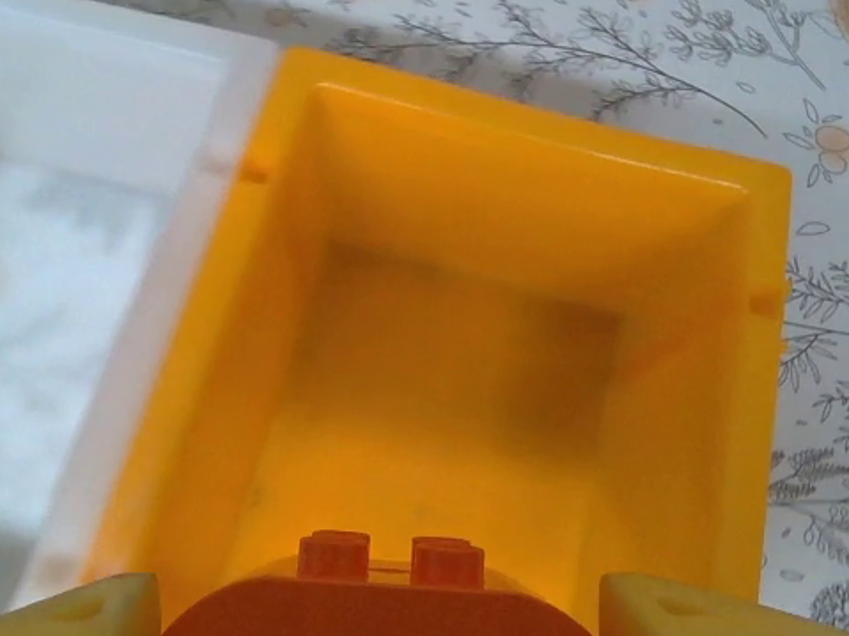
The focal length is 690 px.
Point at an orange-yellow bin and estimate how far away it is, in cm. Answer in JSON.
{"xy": [482, 319], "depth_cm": 22.1}
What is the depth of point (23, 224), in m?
0.231
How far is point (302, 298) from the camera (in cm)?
20.8
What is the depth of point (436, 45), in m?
0.257
